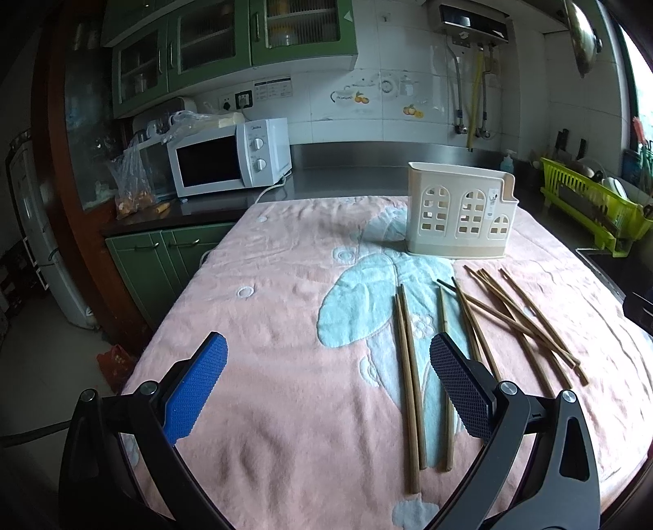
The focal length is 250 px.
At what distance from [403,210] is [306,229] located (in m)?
0.242

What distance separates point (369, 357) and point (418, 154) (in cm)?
110.1

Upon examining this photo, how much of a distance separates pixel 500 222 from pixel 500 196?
48 millimetres

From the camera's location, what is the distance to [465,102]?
2.969 ft

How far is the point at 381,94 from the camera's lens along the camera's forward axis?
94.5 cm

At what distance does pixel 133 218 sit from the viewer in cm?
80.0

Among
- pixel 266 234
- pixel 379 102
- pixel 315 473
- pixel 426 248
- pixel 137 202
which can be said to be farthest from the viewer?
pixel 379 102

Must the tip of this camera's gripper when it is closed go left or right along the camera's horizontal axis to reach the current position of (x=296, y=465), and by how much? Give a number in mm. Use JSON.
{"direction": "left", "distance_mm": 26}

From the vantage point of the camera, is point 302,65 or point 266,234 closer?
point 266,234

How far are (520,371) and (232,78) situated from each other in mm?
1209

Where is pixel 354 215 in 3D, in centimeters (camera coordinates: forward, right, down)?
(56.0, 5.7, -11.0)

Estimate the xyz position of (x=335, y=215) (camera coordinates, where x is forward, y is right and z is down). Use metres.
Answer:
(0.560, 0.014, -0.110)

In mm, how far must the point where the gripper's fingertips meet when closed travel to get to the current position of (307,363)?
132

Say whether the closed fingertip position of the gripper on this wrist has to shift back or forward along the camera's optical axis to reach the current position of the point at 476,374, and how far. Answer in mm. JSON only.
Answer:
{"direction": "back", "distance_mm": 59}

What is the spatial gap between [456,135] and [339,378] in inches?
49.06

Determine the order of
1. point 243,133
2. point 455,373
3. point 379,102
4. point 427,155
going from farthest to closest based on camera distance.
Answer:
1. point 427,155
2. point 379,102
3. point 243,133
4. point 455,373

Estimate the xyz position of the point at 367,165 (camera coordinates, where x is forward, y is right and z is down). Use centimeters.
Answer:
(111.9, 18.0, -46.3)

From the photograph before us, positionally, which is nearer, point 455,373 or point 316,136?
point 455,373

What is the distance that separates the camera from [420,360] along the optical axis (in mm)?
236

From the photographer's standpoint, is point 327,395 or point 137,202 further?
point 137,202

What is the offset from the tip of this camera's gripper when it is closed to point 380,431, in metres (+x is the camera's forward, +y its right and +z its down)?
(0.045, 0.044, 0.108)

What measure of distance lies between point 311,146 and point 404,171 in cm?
44.3

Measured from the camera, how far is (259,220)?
0.565 m

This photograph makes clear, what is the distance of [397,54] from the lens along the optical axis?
0.821 m

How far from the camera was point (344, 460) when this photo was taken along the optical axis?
0.511 feet

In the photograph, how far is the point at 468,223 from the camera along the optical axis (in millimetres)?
351

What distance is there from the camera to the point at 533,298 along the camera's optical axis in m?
0.284
